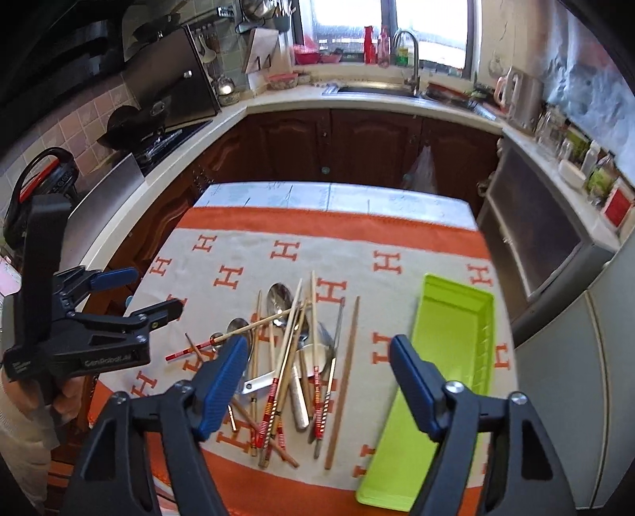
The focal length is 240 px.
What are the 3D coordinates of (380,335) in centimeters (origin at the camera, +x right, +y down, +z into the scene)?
(8.5, 8.4, 31.7)

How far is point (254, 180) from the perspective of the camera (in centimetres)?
102.4

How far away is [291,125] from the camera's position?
0.86 metres

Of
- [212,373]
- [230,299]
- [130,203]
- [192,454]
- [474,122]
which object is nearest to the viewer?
[192,454]

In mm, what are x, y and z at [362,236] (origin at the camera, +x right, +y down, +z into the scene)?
(79, -68, 429)

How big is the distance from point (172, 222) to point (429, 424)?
712mm

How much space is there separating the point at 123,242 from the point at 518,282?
1164 mm

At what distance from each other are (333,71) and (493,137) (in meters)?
0.93

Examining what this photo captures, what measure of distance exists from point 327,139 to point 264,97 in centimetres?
39.1

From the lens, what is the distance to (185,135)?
25.57 inches

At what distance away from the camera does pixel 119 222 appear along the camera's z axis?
0.38m

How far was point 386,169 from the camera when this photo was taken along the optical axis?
960 mm

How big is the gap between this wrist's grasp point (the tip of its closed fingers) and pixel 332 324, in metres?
0.21

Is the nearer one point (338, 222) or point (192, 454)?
point (192, 454)

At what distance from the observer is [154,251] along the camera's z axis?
1.733 feet

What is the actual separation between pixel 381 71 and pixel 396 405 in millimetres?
1499

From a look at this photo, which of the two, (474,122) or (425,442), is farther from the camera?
(474,122)

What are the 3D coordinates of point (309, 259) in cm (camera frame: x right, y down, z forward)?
(-1.4, -2.4, 40.5)

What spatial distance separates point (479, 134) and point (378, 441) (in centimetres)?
108.2

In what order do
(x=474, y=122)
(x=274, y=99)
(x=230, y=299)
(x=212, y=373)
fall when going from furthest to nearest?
(x=274, y=99) → (x=474, y=122) → (x=230, y=299) → (x=212, y=373)

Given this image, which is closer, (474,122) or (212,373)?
(212,373)

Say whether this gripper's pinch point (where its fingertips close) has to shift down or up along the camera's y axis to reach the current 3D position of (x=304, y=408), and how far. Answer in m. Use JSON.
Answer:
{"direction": "down", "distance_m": 0.122}

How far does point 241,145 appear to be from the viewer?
861 millimetres

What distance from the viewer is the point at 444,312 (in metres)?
0.33

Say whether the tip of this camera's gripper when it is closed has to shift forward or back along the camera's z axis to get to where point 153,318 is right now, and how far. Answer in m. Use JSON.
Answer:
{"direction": "forward", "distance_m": 0.025}

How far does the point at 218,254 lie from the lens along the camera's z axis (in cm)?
42.9

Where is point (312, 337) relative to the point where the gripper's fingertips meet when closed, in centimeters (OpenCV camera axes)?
(-0.9, 5.0, 19.3)
